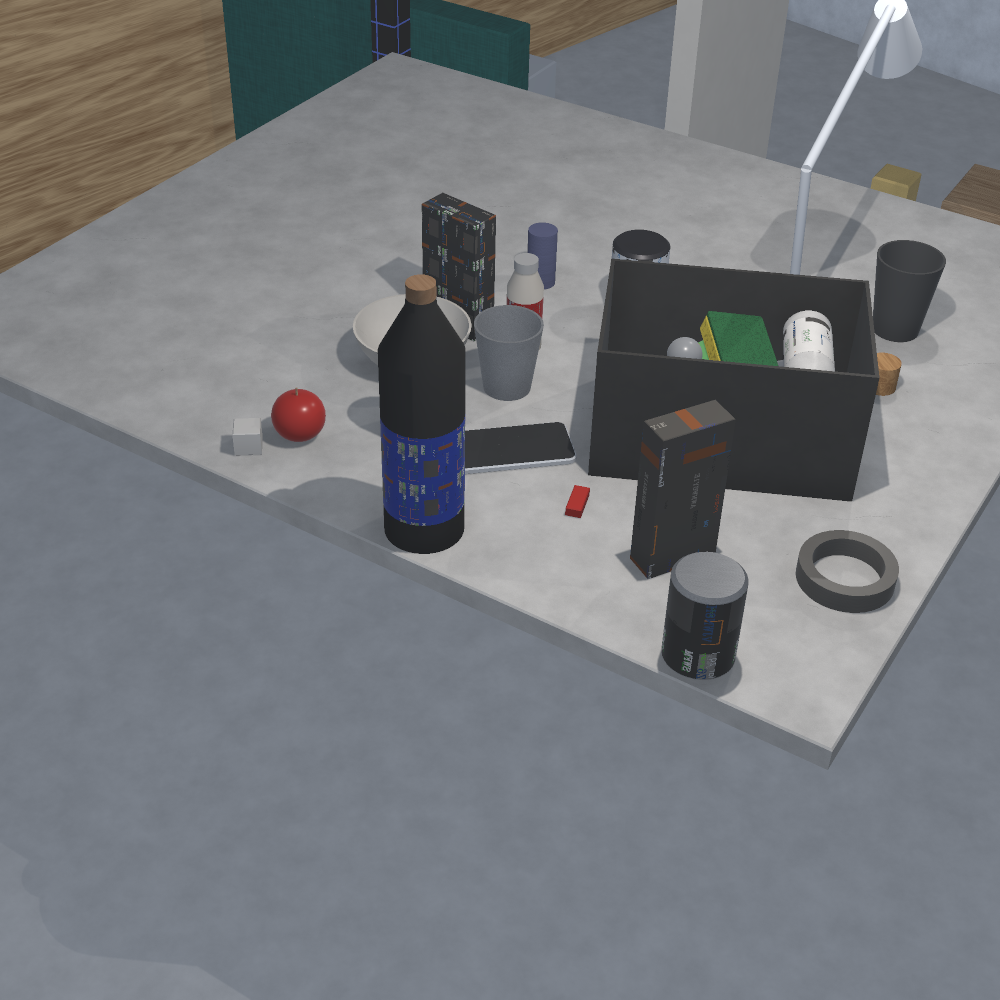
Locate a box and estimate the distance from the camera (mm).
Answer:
[680, 486], 1514 mm

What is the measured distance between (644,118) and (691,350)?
2.863 meters

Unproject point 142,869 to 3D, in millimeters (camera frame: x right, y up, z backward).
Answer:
(-546, -564, -2279)

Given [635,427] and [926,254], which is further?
[926,254]

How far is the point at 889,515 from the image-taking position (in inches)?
65.76

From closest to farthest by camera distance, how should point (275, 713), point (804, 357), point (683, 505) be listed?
1. point (683, 505)
2. point (804, 357)
3. point (275, 713)

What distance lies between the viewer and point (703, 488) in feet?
5.030

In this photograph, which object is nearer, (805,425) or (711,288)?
(805,425)

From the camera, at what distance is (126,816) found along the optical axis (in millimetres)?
2356

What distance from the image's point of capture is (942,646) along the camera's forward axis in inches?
105.85

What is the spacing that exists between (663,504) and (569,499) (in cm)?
16.8

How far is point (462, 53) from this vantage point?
309.7 centimetres

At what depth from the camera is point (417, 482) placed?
1541mm

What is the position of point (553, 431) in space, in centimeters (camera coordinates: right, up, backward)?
(6.3, 8.1, -176.5)

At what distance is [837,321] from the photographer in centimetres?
176.8

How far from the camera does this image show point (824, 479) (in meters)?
1.673

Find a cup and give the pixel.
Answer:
(904, 287)

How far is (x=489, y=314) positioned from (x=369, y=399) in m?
0.179

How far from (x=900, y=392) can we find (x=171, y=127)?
246.9cm
